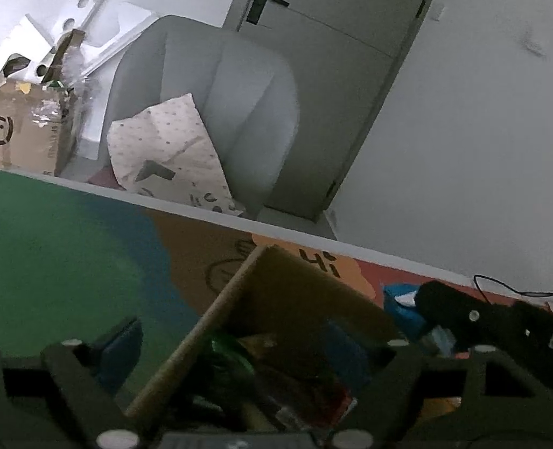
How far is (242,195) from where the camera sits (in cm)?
101.2

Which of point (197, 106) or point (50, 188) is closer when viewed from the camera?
point (50, 188)

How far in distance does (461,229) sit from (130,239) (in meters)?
1.204

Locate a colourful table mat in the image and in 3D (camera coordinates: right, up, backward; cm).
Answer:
[25, 256], at (-21.4, -2.7, -29.6)

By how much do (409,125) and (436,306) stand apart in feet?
5.571

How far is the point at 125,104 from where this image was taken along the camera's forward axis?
85.5cm

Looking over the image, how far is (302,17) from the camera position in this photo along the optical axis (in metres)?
1.665

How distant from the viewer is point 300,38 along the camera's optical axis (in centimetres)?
171.8

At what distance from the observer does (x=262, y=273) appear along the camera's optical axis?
11.10 inches

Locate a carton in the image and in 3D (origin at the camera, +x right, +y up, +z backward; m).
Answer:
(30,132), at (-0.997, 0.384, -1.392)

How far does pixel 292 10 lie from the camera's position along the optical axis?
1.639 m

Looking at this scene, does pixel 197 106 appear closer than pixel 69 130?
Yes

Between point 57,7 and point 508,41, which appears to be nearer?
point 508,41

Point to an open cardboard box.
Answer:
(294, 294)

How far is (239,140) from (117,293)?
2.451 feet

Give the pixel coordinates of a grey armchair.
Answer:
(208, 95)

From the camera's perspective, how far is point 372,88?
1.915 meters

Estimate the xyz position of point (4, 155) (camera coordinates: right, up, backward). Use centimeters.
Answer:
(-115.7, 30.4, -141.3)

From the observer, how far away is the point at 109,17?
4.768 feet

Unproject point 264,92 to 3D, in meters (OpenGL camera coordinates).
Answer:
(-0.026, 0.336, -0.984)

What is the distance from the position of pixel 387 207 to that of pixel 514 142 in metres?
0.704
